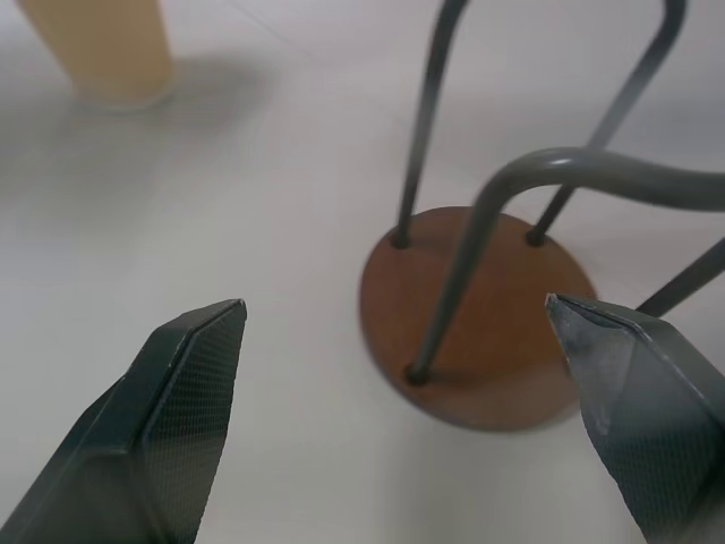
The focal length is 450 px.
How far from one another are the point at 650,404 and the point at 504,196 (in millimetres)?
46

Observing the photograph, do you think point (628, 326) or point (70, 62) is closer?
point (628, 326)

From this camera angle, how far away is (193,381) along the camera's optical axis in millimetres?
71

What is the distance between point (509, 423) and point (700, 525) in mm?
100

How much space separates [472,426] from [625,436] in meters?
0.090

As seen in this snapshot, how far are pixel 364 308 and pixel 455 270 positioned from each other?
0.250ft

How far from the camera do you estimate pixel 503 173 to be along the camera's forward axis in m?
0.092

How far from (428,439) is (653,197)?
0.391 ft

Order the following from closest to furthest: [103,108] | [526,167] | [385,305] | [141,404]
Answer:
[141,404], [526,167], [385,305], [103,108]

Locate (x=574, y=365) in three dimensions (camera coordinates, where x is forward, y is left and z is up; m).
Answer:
(0.092, -0.045, -0.019)

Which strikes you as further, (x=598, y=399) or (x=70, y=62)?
(x=70, y=62)

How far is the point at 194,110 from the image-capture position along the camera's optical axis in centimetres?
26.7

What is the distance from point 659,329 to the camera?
0.074 meters

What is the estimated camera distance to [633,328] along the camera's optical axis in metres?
0.075

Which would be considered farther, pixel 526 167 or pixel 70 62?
pixel 70 62

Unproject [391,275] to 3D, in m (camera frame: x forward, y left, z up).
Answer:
(0.196, -0.015, -0.002)

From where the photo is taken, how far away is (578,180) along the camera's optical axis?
7.9cm

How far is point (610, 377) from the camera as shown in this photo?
7.9 centimetres

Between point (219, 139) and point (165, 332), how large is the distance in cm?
20.4

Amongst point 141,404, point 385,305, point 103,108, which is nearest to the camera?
point 141,404

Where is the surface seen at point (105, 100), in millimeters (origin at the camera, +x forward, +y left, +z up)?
(259, 147, 100)

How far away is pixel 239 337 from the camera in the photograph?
3.81 inches

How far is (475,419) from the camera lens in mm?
159
